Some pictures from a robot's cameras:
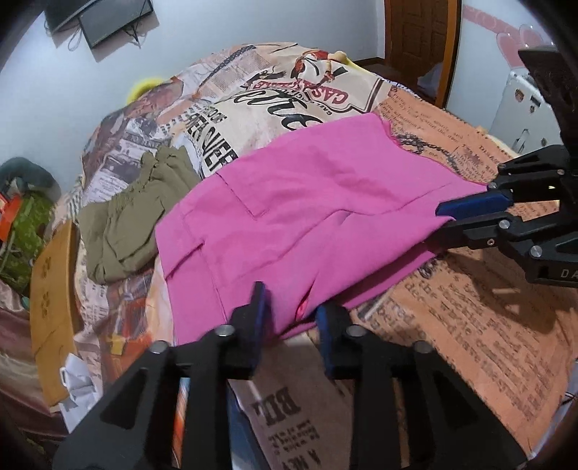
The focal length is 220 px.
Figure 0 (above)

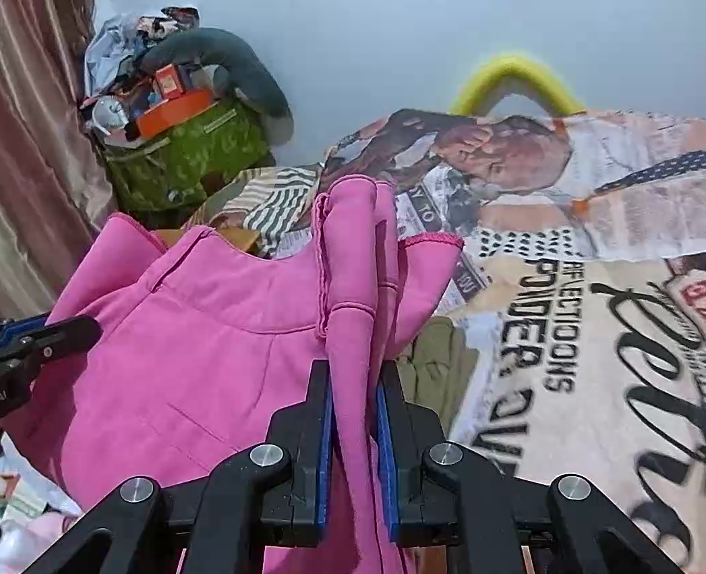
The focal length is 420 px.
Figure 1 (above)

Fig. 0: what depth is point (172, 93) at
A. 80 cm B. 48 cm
B. 48 cm

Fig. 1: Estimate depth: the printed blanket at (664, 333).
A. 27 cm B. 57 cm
A. 27 cm

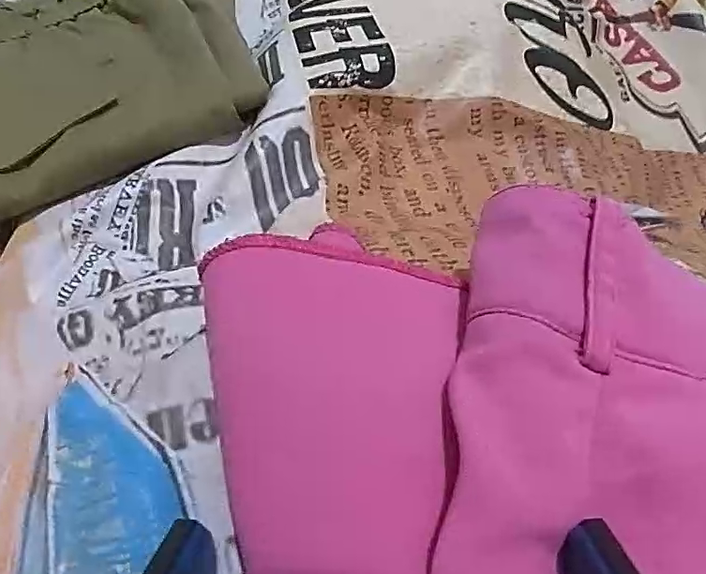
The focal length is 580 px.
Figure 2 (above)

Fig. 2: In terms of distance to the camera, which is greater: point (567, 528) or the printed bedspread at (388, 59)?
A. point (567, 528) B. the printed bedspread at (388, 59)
B. the printed bedspread at (388, 59)

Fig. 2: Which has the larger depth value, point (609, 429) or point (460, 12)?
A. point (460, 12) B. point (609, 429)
A. point (460, 12)

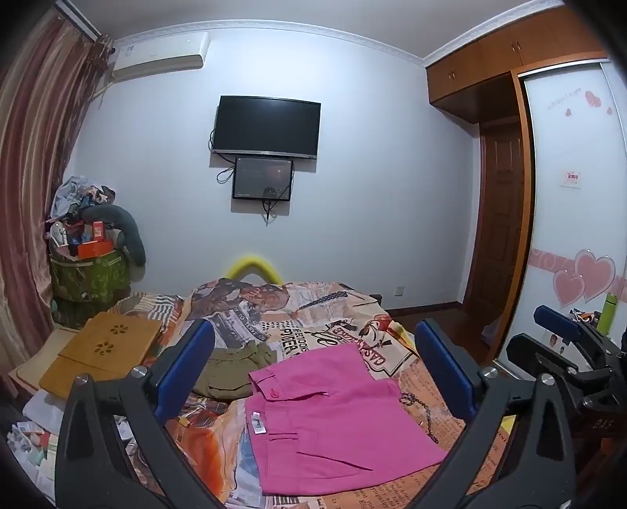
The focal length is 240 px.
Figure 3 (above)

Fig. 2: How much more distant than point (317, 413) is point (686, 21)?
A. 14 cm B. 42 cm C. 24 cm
C. 24 cm

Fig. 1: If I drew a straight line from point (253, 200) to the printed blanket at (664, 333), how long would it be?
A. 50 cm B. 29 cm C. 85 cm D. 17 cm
C. 85 cm

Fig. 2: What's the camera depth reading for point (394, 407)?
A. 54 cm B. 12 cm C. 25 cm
B. 12 cm

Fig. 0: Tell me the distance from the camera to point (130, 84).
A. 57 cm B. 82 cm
B. 82 cm

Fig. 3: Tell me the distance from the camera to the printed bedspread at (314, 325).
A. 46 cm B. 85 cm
B. 85 cm

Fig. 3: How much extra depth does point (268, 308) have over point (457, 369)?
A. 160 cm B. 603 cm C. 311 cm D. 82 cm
D. 82 cm

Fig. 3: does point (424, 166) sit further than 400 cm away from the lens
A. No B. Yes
A. No

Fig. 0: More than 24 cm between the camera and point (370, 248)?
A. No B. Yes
A. No

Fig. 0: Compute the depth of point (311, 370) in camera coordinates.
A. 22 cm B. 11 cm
B. 11 cm

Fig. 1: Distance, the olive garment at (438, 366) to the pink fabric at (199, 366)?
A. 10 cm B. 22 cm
B. 22 cm

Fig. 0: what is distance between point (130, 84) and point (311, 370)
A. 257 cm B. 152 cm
B. 152 cm

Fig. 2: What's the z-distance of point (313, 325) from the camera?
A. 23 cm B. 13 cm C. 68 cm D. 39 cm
B. 13 cm

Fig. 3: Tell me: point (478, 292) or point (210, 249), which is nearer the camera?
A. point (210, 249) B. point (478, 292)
A. point (210, 249)

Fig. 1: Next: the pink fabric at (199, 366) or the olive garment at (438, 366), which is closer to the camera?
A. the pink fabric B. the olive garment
A. the pink fabric

